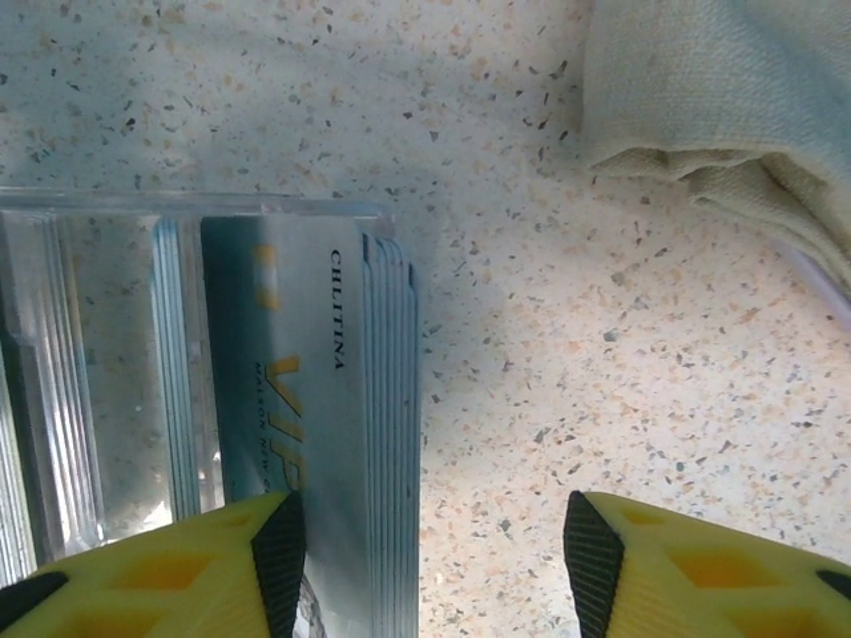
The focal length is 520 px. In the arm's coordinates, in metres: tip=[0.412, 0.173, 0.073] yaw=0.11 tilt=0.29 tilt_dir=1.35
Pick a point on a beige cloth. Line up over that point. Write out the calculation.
Beige cloth: pixel (722, 96)
Going straight down, the gripper lands at: (435, 517)
Offset right in the picture ≈ 0.053 m
Offset up in the picture ≈ 0.074 m
Picture right, in the arm's axes = (cos(yaw), sin(yaw)) = (cos(0.11), sin(0.11)) = (0.994, 0.110)
Picture up, in the arm's axes = (-sin(yaw), cos(yaw)) = (-0.110, 0.994)
Move = offset right · picture right + offset up · picture up = 0.053 · (0.994, 0.110) + 0.074 · (-0.110, 0.994) = (0.045, 0.079) m
Target = tip + move = (0.412, 0.173) + (0.045, 0.079) = (0.457, 0.252) m
Distance to move = √(0.045² + 0.079²) = 0.091 m
Lined up to begin with (within 0.02 m)? 0.091 ≥ 0.02, so no
